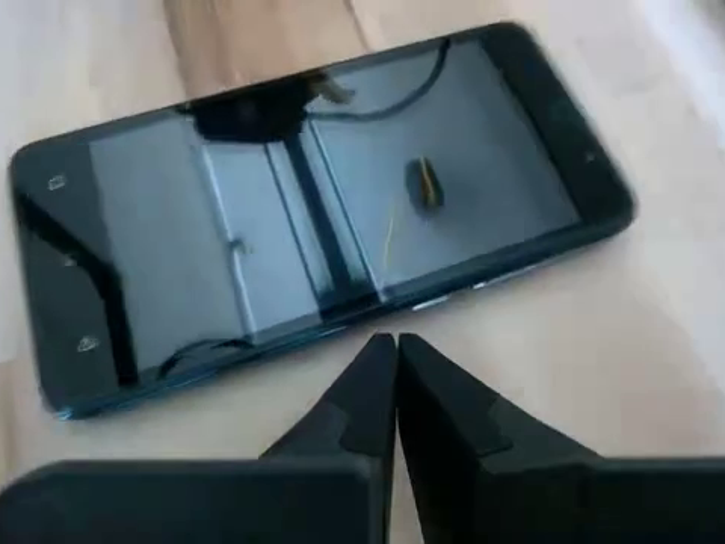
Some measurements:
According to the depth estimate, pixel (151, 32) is 0.154 metres from the camera.
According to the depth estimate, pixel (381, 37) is 0.159 metres from the camera.
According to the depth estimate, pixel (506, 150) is 0.139 metres from the camera.
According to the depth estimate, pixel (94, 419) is 0.112 metres from the camera.
